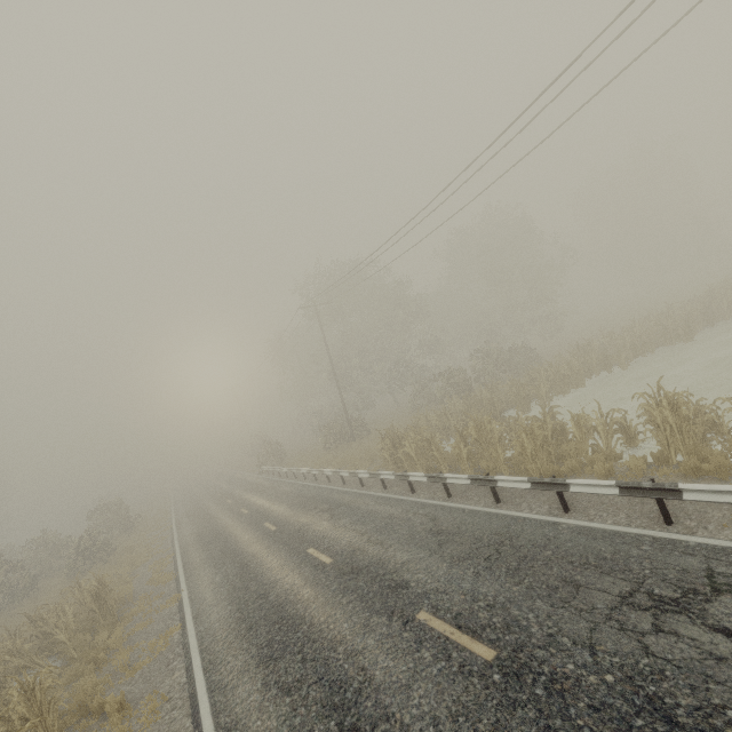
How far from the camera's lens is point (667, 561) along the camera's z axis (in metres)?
5.70

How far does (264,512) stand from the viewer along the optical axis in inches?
728

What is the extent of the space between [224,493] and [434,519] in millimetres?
24865

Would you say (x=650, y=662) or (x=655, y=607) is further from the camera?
(x=655, y=607)

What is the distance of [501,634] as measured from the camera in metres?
5.50

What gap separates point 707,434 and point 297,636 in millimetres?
11525

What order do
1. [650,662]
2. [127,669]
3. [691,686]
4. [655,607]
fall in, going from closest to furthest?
[691,686]
[650,662]
[655,607]
[127,669]

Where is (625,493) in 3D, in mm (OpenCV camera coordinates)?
(4905, 2415, 6930)

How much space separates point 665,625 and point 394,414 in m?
30.4

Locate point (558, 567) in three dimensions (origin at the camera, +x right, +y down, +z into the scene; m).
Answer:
(3.40, 3.56, 6.45)

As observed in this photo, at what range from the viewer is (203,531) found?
20.3m

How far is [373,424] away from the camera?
111ft

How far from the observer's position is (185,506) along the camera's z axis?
32.6 metres

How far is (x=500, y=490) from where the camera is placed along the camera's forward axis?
36.0 feet

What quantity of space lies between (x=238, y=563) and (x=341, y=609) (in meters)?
6.90

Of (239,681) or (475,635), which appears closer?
(475,635)

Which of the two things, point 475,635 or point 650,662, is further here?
point 475,635

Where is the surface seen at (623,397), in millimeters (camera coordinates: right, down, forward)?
(11815, 1441, 16766)

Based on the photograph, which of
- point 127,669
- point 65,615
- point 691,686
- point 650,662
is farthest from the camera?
point 65,615
